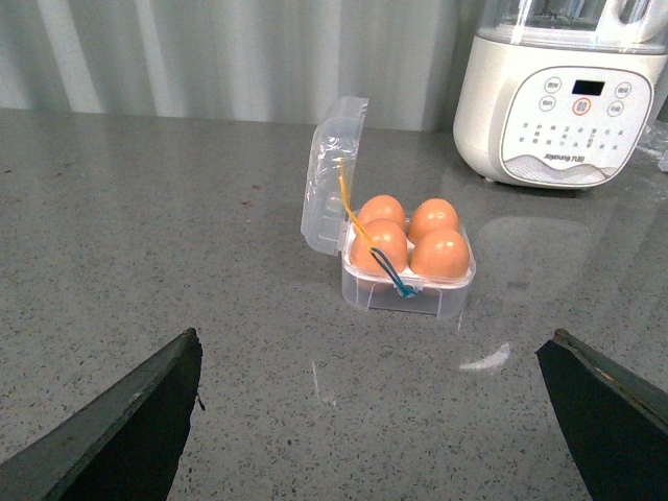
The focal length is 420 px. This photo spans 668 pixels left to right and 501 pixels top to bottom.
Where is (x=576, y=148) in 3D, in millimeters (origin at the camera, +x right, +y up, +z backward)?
(279, 124, -473)

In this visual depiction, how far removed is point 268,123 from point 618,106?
1.731 feet

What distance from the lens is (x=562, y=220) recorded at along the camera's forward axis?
46.5 centimetres

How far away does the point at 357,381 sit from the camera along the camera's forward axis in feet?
0.842

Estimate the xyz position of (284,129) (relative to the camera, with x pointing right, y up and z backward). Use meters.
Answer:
(-0.085, 0.220, -0.723)

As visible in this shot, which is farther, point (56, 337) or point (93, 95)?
point (93, 95)

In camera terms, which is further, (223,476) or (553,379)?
(223,476)

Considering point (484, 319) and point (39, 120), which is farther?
point (39, 120)

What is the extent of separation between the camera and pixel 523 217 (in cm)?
46.6

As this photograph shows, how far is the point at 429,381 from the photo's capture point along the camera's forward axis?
0.259 meters

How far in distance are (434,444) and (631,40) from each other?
496 millimetres

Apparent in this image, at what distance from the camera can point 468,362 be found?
0.274 meters

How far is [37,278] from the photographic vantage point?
332mm

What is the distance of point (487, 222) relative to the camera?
45.3 cm

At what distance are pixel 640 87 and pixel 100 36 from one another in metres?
0.783

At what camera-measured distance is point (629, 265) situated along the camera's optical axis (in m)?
0.387

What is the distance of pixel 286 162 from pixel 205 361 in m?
0.375

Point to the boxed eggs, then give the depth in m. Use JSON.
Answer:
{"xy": [438, 254], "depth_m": 0.293}
